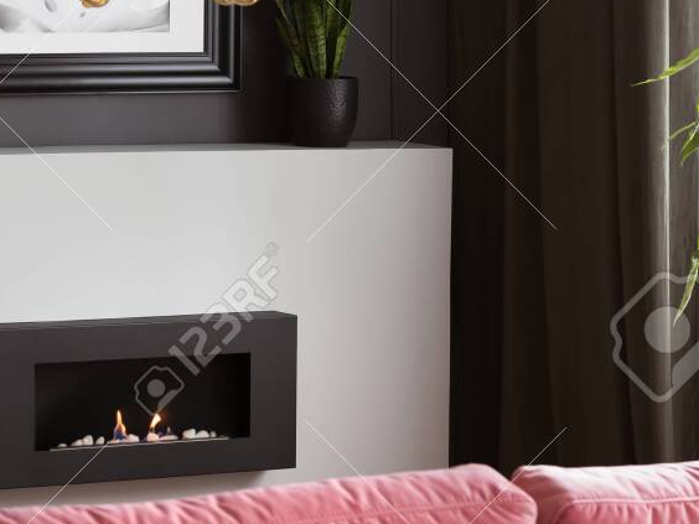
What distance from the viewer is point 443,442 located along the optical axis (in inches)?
242

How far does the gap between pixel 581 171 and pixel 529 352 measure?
2.13 feet

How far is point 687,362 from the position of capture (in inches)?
215

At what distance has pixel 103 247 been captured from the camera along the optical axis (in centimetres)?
562

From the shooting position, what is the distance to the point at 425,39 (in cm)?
652

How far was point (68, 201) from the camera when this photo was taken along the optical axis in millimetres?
5558

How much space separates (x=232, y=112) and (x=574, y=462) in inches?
60.9

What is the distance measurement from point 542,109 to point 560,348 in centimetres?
71

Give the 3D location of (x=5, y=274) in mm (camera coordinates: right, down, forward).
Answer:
(-938, 34, 5488)

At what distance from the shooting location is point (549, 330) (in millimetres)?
5857

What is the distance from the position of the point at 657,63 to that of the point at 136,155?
148 centimetres

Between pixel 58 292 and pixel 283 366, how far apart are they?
684mm

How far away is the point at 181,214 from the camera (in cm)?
572

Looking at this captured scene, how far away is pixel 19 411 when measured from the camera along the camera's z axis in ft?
17.8

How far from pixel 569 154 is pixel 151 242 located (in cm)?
123

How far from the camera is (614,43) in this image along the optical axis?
221 inches

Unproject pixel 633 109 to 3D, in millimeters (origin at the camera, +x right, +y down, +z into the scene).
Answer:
(785, -421, 5476)

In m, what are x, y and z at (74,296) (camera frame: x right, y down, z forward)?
(-0.77, 0.10, 5.60)
